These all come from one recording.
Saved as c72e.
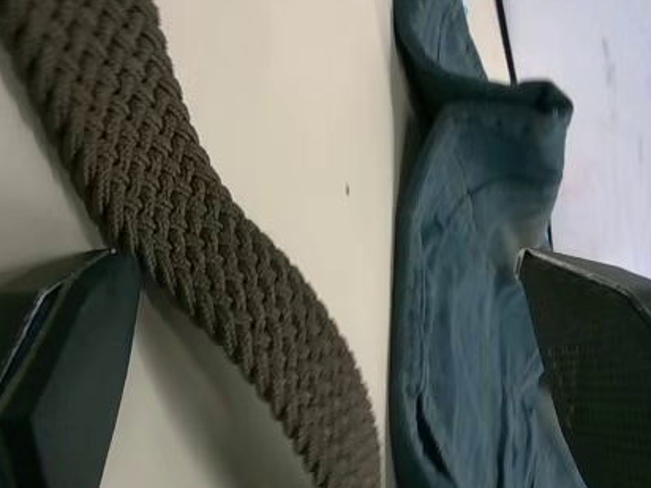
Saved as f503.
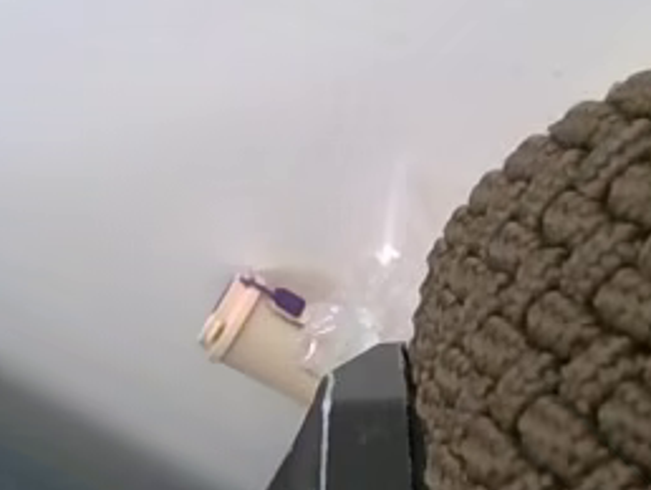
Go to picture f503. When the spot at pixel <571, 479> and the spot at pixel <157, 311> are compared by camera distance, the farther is the spot at pixel <157, 311>.
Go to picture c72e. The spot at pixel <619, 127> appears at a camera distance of 0.698 metres.
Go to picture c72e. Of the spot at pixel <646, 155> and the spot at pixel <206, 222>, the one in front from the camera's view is the spot at pixel <206, 222>.
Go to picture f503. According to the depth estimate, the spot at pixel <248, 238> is 0.864 metres from the camera.
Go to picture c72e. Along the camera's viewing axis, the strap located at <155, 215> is 0.095 metres out.
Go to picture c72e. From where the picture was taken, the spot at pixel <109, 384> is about 0.081 metres away.
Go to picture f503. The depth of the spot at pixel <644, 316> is 0.061 metres.
